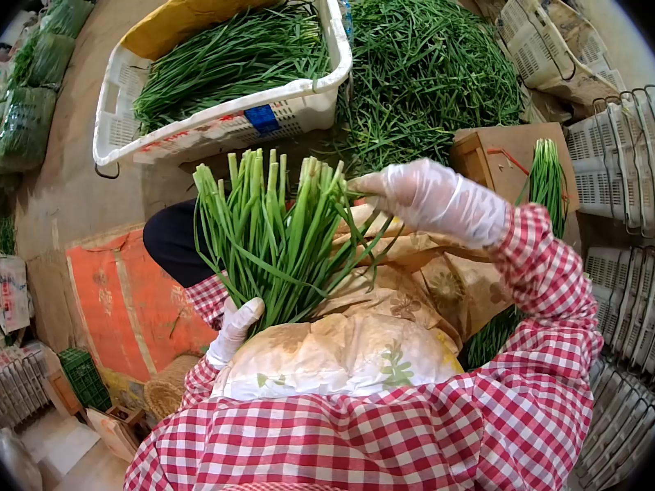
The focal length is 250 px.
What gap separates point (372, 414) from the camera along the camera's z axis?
0.447 feet

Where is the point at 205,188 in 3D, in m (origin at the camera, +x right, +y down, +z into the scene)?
(-0.134, -0.063, 0.250)

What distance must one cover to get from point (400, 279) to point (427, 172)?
0.22m

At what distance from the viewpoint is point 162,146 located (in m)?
0.50

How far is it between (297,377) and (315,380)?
0.052ft

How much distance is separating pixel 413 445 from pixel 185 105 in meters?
0.81

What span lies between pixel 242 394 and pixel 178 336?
0.85m

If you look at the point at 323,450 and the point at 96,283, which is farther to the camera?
the point at 96,283

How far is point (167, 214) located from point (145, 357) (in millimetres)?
949

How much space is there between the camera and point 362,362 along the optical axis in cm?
20.3

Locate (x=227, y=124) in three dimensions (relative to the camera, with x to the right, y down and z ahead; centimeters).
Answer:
(-23.1, -28.3, 50.4)

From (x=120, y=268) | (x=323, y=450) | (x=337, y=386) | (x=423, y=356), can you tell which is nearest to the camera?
(x=323, y=450)

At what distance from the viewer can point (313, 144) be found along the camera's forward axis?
73.6cm

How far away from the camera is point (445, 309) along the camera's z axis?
39.6cm

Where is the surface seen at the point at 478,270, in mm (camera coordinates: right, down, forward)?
(247, 41, 355)

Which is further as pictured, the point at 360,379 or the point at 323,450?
the point at 360,379

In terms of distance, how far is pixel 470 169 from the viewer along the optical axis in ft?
1.80

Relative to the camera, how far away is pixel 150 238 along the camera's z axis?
0.36m

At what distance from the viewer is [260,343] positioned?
237 mm

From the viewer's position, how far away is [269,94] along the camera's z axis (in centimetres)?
38.3

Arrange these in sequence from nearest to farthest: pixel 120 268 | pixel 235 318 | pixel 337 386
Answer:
pixel 337 386 < pixel 235 318 < pixel 120 268

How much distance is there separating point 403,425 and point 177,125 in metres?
0.57
